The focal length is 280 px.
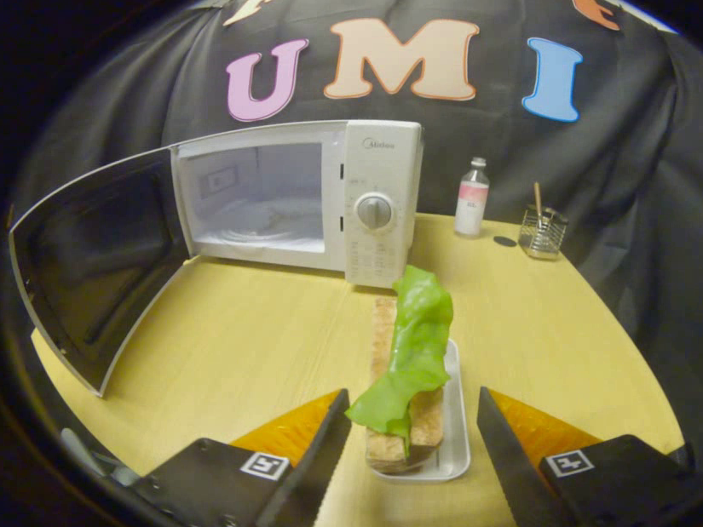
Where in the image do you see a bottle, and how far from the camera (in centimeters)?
(471, 197), 52.1 centimeters

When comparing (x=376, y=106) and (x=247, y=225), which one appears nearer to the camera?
(x=247, y=225)

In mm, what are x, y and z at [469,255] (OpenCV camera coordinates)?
(230, -19, 499)

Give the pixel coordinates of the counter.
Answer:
(250, 352)

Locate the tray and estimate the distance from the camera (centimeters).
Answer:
[455,446], 16.9 centimeters

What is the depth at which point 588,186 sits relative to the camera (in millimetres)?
518

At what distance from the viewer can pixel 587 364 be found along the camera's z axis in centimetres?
22.9

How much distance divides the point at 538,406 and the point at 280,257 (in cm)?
42.3

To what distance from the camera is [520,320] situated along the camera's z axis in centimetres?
32.3

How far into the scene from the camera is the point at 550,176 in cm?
54.1

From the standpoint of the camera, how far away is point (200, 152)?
0.357 meters

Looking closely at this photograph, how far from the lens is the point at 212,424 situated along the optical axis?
201 mm

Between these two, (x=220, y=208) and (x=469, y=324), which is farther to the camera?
(x=220, y=208)

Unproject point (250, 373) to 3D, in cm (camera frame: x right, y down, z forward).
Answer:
(-11.6, 13.0, 26.4)

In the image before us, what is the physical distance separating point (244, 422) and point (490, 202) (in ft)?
2.399

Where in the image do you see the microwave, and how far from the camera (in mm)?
(377, 198), 310 mm

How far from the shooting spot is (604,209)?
0.539 meters

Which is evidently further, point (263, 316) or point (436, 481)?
point (263, 316)

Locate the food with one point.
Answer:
(412, 352)

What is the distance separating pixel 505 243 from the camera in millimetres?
549

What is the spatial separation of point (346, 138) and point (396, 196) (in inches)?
3.90

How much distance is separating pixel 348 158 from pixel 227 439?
356mm
